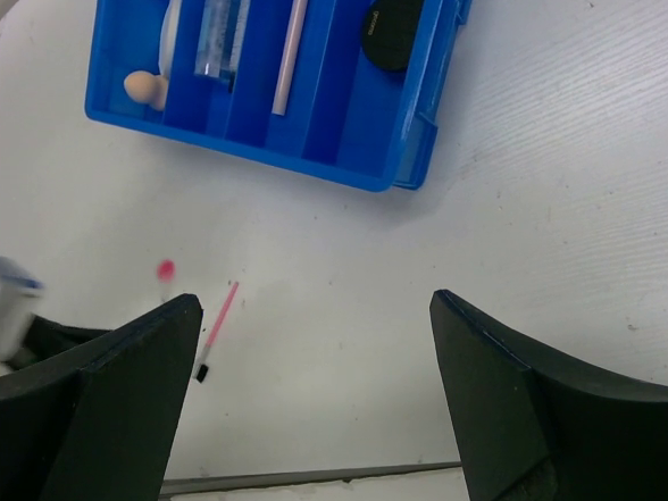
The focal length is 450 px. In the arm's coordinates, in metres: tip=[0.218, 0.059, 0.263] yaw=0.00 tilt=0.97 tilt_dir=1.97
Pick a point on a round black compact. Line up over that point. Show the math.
Round black compact: pixel (393, 14)
Spot straight below the gripper: (474, 260)
Offset right in the image ≈ -0.049 m
Offset up in the image ≈ 0.193 m
Image right, in the arm's axes = (cos(yaw), sin(yaw)) = (cos(0.00), sin(0.00)) = (1.000, 0.000)
Image up, in the arm's axes = (-sin(yaw), cos(yaw)) = (0.000, 1.000)
Move = offset right × image right + offset up × image up = -0.049 × (1.000, 0.000) + 0.193 × (0.000, 1.000) = (-0.049, 0.193) m
Goal = tip + move = (0.218, 0.059) + (-0.049, 0.193) = (0.169, 0.252) m
Distance to move = √((-0.049)² + 0.193²) = 0.199 m
Lined up before the move (within 0.02 m)? 0.199 ≥ 0.02, so no
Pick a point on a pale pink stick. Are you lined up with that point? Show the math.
Pale pink stick: pixel (291, 40)
Spot straight below the gripper: (474, 260)
Offset right in the image ≈ -0.155 m
Offset up in the image ≈ 0.202 m
Image right, in the arm's axes = (cos(yaw), sin(yaw)) = (cos(0.00), sin(0.00)) = (1.000, 0.000)
Image up, in the arm's axes = (-sin(yaw), cos(yaw)) = (0.000, 1.000)
Move = offset right × image right + offset up × image up = -0.155 × (1.000, 0.000) + 0.202 × (0.000, 1.000) = (-0.155, 0.202) m
Goal = tip + move = (0.218, 0.059) + (-0.155, 0.202) = (0.063, 0.261) m
Distance to move = √((-0.155)² + 0.202²) = 0.255 m
Lined up (within 0.02 m)? 0.255 ≥ 0.02, so no
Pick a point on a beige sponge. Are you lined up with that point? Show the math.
Beige sponge: pixel (141, 85)
Spot straight below the gripper: (474, 260)
Offset right in the image ≈ -0.319 m
Offset up in the image ≈ 0.180 m
Image right, in the arm's axes = (cos(yaw), sin(yaw)) = (cos(0.00), sin(0.00)) = (1.000, 0.000)
Image up, in the arm's axes = (-sin(yaw), cos(yaw)) = (0.000, 1.000)
Move = offset right × image right + offset up × image up = -0.319 × (1.000, 0.000) + 0.180 × (0.000, 1.000) = (-0.319, 0.180) m
Goal = tip + move = (0.218, 0.059) + (-0.319, 0.180) = (-0.101, 0.239) m
Distance to move = √((-0.319)² + 0.180²) = 0.366 m
Lined up (within 0.02 m)? 0.366 ≥ 0.02, so no
